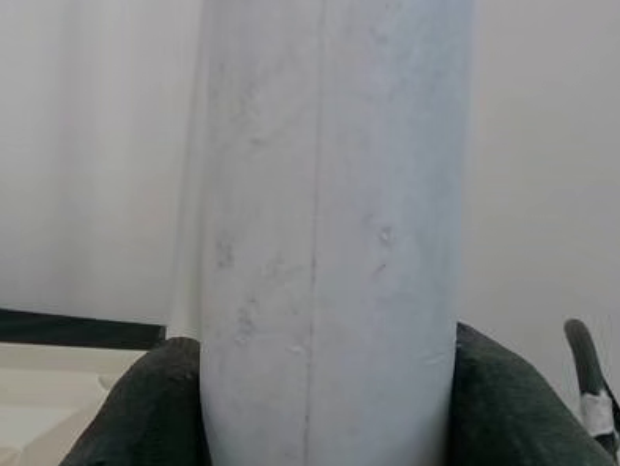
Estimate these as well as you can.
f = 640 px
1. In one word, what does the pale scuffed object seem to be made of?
Plastic
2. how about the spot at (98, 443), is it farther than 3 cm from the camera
Yes.
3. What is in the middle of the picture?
It is a tall, pale, scuffed cylinder-like object with a thin seam running down it.
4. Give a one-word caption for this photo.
Grasping
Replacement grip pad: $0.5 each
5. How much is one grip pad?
$0.5 each
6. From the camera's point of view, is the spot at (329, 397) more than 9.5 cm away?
No.
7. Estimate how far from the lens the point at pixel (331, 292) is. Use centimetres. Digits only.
6.5
